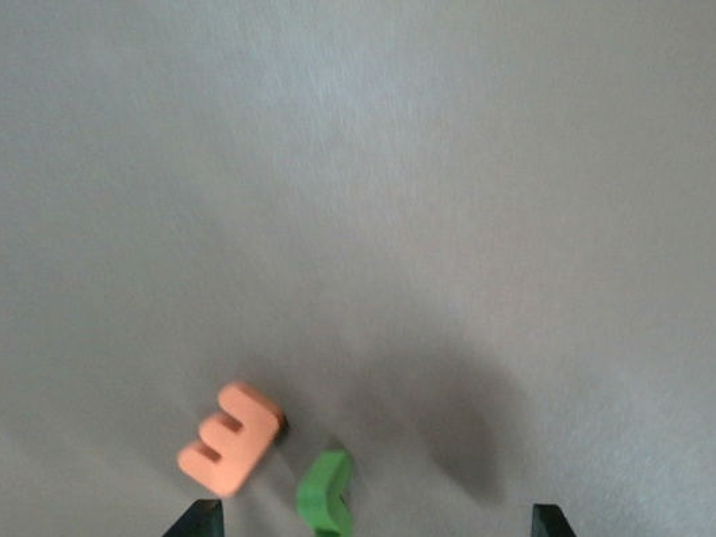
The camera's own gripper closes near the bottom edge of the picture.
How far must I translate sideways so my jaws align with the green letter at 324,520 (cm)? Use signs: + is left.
1.4
